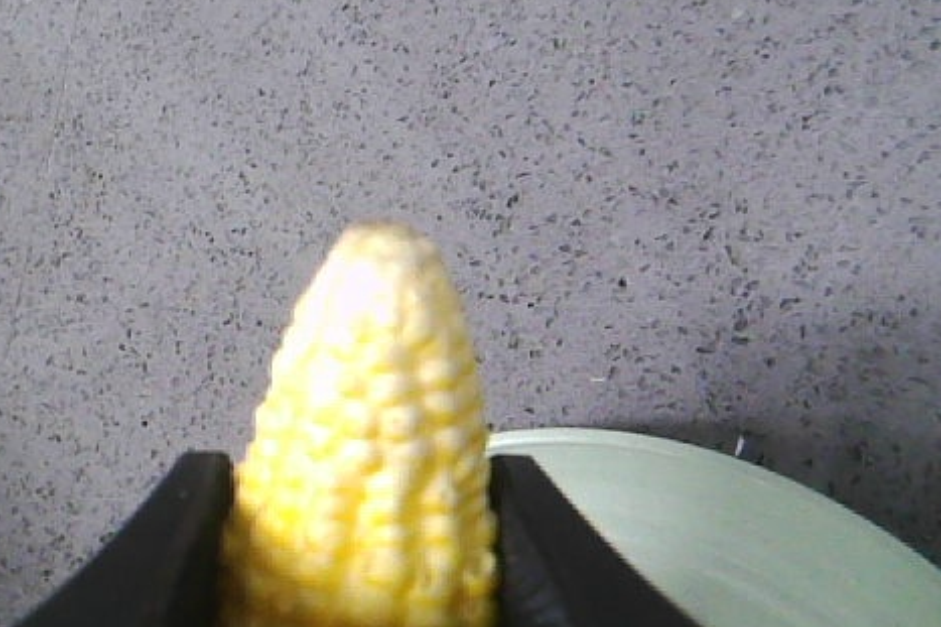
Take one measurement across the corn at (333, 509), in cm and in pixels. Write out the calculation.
True size ≈ 2.4 cm
Opposite edges: (234, 509), (488, 509)
Size in pixels = 488 − 234 = 254 px
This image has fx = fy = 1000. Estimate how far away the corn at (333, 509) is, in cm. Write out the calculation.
Distance from the camera = focal length × true size / size in pixels = 1000 × 2.4 / 254 = 9.4 cm
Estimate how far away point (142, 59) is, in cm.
35.7
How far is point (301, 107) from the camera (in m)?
0.318
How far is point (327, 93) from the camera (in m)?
0.317
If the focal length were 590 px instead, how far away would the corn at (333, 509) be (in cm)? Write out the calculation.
Distance from the camera = focal length × true size / size in pixels = 590 × 2.4 / 254 = 5.6 cm
